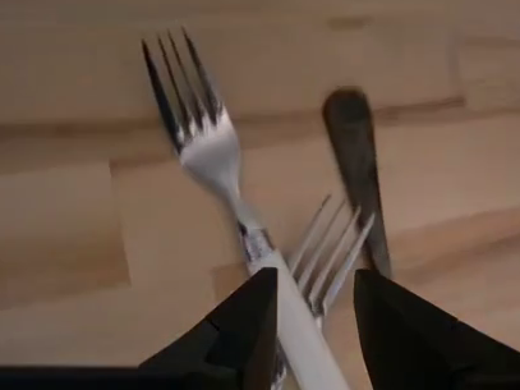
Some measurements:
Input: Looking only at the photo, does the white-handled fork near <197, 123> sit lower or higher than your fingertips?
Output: higher
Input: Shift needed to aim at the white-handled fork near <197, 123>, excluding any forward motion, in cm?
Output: left by 4.3, up by 3.5
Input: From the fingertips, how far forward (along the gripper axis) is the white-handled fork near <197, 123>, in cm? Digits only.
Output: 6.2
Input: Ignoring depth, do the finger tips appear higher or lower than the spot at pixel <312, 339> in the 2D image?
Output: higher
